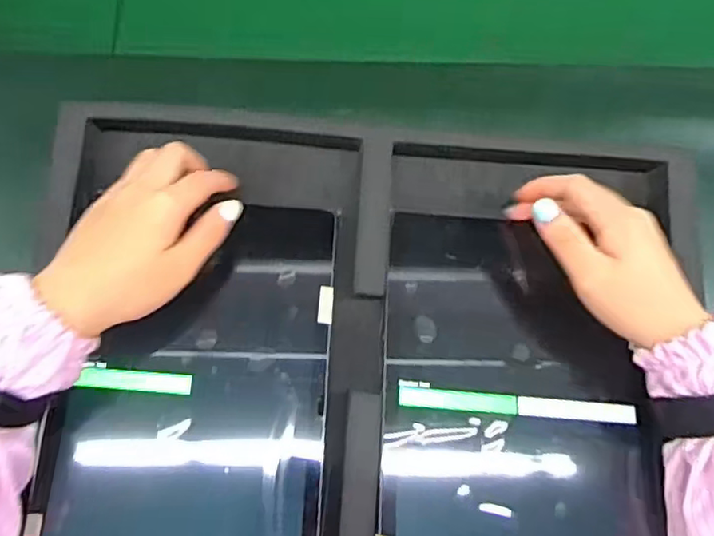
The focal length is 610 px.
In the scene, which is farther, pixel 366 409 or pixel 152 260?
pixel 366 409

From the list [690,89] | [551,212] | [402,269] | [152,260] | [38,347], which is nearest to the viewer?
[38,347]

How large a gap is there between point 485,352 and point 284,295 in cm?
13.3

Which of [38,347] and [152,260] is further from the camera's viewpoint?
[152,260]

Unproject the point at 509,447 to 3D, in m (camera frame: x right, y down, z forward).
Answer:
(0.090, 0.108, 0.380)

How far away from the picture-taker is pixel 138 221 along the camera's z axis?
12.73 inches

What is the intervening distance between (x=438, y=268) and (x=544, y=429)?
0.12 meters

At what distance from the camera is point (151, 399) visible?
35.7cm

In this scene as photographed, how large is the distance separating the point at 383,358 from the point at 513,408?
3.32 inches

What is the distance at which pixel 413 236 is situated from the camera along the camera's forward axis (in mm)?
422

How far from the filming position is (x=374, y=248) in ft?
1.30

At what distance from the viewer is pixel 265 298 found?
1.282 ft

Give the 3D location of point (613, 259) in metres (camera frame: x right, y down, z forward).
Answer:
(0.143, -0.005, 0.357)

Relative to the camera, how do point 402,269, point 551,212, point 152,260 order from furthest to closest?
1. point 402,269
2. point 551,212
3. point 152,260

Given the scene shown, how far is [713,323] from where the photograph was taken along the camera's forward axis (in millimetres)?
346

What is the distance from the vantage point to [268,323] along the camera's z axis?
15.25 inches

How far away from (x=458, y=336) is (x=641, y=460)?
0.13 m

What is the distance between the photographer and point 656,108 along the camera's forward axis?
497mm

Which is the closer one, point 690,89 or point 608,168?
point 608,168

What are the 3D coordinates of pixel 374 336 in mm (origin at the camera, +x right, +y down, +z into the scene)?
(10, 44, 392)

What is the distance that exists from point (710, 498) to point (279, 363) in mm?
241

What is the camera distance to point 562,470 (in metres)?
0.38

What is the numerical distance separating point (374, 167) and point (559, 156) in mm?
134
